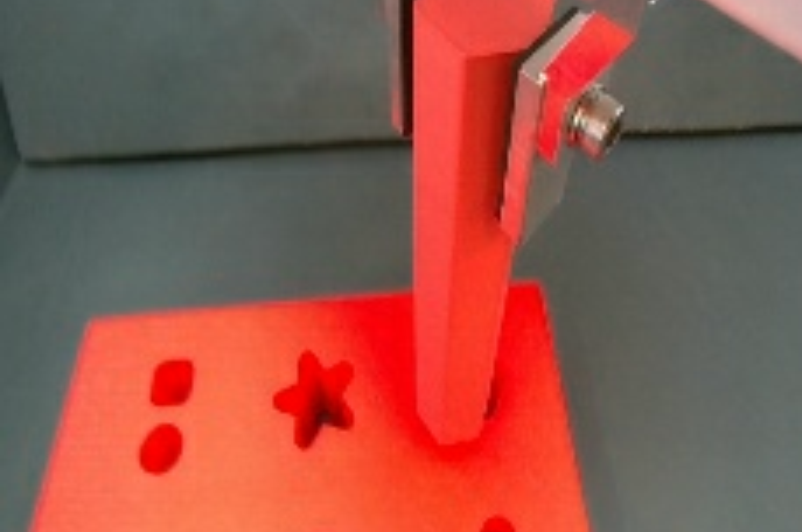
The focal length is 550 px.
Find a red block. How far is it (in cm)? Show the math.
Pixel: (211, 470)
Endpoints: (43, 497), (579, 497)
Apparent span = 579 - 43 = 536 px
Real span ≈ 22.6 cm
Depth = focal length * real span / apparent span = 550 * 22.6 / 536 = 23.2 cm
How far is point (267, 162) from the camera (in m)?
0.394
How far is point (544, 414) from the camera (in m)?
0.251
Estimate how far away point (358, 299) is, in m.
0.279
